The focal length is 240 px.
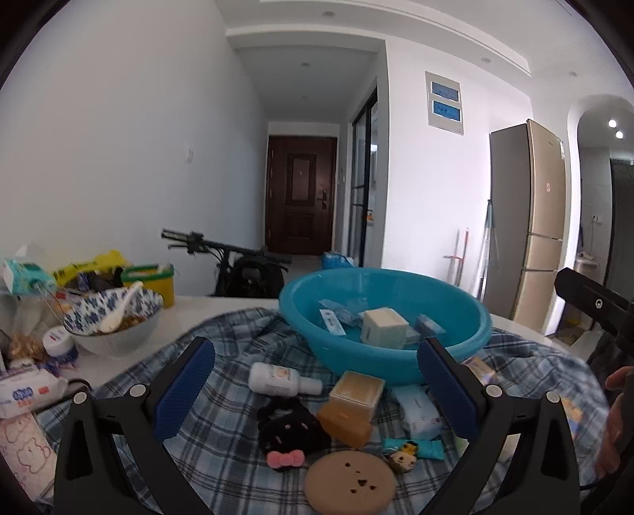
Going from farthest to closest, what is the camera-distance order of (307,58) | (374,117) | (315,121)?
(315,121) → (374,117) → (307,58)

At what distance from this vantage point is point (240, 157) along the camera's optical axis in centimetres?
229.8

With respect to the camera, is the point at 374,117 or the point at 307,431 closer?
the point at 307,431

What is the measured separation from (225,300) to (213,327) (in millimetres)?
195

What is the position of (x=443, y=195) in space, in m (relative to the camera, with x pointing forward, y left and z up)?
(1.554, -0.925, 0.530)

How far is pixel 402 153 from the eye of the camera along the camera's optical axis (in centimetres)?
147.7

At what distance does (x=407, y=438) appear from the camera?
0.206 meters

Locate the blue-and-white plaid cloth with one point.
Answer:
(222, 468)

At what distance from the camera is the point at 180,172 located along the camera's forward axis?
1129 mm

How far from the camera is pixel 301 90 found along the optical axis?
250.6cm

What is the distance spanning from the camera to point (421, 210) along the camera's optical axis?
158.3cm

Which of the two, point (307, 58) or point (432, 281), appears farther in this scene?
point (307, 58)

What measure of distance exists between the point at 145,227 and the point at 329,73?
2.391 metres

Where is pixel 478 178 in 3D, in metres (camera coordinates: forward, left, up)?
(1.522, -1.284, 0.703)

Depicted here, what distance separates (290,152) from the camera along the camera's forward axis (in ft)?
12.863

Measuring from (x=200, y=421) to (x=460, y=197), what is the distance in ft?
6.405

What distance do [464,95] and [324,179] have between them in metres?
2.941

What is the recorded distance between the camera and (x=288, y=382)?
26.7 cm
